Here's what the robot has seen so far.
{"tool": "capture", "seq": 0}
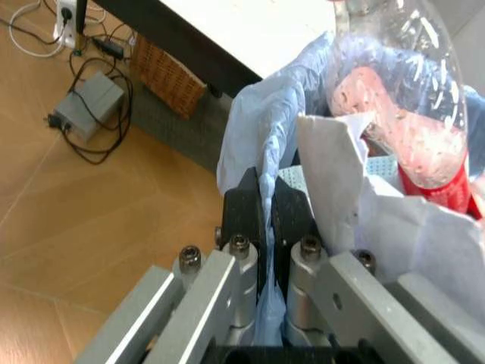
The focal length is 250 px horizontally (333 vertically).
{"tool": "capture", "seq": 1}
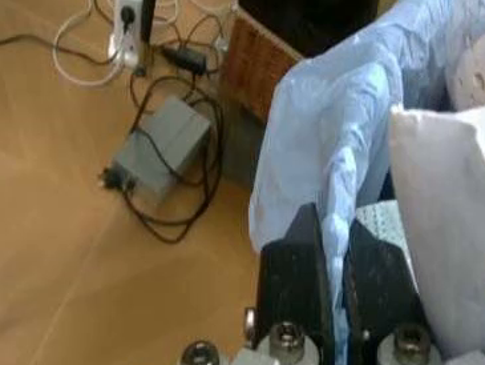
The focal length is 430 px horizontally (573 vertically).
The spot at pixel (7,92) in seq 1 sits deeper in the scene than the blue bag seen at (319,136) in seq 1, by 0.987 meters.
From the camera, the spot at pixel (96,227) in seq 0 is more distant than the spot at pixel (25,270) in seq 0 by 0.140 meters.
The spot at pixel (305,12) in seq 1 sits 1.276 meters from the camera.
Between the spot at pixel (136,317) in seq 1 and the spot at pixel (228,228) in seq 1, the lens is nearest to the spot at pixel (136,317) in seq 1.
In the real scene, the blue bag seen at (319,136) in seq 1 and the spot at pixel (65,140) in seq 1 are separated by 1.047 meters, point to point.
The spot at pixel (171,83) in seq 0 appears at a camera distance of 0.991 meters.
